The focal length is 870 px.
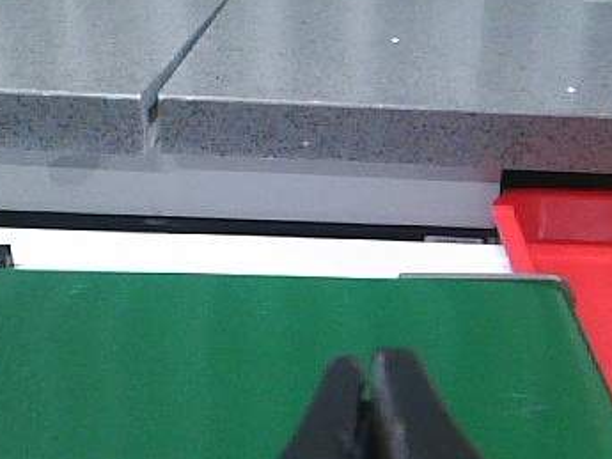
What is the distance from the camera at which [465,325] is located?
35.7cm

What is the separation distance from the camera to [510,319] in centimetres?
36.0

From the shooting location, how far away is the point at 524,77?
0.590m

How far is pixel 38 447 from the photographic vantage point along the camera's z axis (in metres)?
0.295

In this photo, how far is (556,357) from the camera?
337mm

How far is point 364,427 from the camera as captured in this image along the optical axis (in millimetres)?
93

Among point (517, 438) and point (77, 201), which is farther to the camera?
point (77, 201)

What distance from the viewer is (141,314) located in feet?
1.196

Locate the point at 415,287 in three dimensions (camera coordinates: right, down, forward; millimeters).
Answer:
(48, 26, 383)

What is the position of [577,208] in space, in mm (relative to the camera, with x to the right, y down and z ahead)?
(174, -14, 552)

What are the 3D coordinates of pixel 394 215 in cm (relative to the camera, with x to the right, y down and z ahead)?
(5.9, -0.9, 57.9)

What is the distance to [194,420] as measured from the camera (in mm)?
305

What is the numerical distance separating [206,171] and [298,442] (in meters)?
0.489

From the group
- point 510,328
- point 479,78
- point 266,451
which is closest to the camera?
point 266,451

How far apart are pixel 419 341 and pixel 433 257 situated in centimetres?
20.9

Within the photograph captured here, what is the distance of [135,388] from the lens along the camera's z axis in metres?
0.321

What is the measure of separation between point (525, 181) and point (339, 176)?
4.77 inches

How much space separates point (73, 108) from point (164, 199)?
86mm

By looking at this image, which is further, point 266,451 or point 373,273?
point 373,273

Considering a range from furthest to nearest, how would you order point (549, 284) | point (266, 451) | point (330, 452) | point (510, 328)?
point (549, 284), point (510, 328), point (266, 451), point (330, 452)

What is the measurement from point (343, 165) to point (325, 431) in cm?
47.2

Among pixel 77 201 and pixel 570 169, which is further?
pixel 77 201

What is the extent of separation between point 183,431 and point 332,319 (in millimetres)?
85
